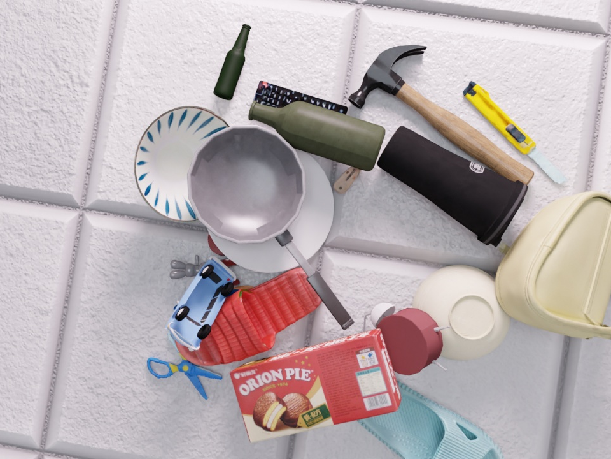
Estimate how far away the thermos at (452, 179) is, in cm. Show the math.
Opposite edges: (381, 152), (512, 218)
Real size parallel to the image plane ≈ 22.3 cm
Size in the image = √((512 - 381)² + (218 - 152)²) = 147 px
Focal length ≈ 580 px
Depth = focal length × real size / size in the image = 580 × 22.3 / 147 = 88.0 cm
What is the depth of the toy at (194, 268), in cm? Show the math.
Opposite edges: (169, 273), (239, 280)
Real size parallel to the image plane ≈ 11.2 cm
Size in the image = √((239 - 169)² + (280 - 273)²) = 70 px
Depth = focal length × real size / size in the image = 580 × 11.2 / 70 = 92.8 cm
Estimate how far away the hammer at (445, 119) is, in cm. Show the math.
Opposite edges: (354, 91), (533, 176)
Real size parallel to the image plane ≈ 31.3 cm
Size in the image = √((533 - 354)² + (176 - 91)²) = 198 px
Depth = focal length × real size / size in the image = 580 × 31.3 / 198 = 91.7 cm
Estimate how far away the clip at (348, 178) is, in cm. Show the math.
Opposite edges: (357, 168), (336, 191)
Real size parallel to the image plane ≈ 5.0 cm
Size in the image = √((357 - 336)² + (191 - 168)²) = 31 px
Depth = focal length × real size / size in the image = 580 × 5.0 / 31 = 93.5 cm
